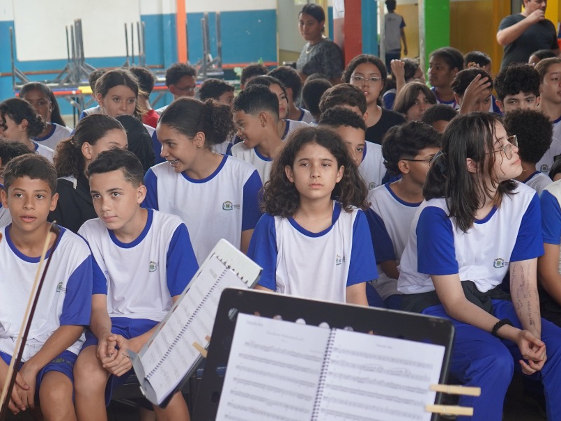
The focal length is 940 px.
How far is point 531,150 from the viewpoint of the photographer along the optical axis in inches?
158

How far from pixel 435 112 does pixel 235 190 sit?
122cm

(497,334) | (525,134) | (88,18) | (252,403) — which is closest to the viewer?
(252,403)

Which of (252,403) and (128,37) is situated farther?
(128,37)

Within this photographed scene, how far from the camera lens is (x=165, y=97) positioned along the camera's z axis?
14752 mm

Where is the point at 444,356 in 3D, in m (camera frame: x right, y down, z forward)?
(0.30, 0.27, 1.75)

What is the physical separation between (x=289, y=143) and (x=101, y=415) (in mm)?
1103

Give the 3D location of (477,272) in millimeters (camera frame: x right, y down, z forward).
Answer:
(654, 212, 3239)

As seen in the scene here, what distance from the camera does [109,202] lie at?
3104mm

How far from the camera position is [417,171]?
3.71 meters

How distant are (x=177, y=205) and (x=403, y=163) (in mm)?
917

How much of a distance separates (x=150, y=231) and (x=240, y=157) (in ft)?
4.20

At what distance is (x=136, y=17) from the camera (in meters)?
15.9

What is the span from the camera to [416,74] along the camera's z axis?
776cm

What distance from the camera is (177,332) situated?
8.02 feet

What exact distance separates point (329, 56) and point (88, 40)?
8.98 m

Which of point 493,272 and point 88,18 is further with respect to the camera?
point 88,18

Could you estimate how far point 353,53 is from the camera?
836 centimetres

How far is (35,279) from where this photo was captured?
9.09 ft

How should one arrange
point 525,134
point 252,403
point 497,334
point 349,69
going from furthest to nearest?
point 349,69 → point 525,134 → point 497,334 → point 252,403

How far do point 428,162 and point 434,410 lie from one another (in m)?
2.04

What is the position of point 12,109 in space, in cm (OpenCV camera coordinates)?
(-138, -52, 479)

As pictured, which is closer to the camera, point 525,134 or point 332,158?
point 332,158
